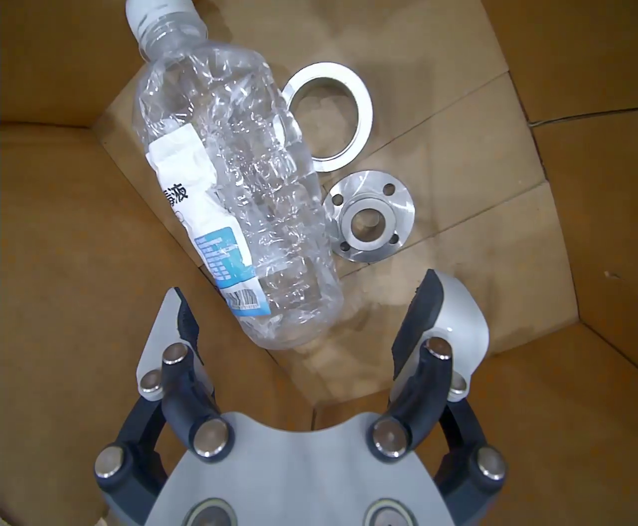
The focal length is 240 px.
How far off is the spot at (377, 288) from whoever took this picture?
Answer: About 17.3 centimeters from the camera.
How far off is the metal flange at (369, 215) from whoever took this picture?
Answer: About 15.6 centimeters from the camera.
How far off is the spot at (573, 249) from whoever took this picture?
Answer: About 13.4 centimeters from the camera.
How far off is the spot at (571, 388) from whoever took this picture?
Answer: About 12.5 centimeters from the camera.
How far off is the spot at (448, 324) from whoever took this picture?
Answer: About 7.3 centimeters from the camera.
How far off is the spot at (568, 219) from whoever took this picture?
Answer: About 12.8 centimeters from the camera.
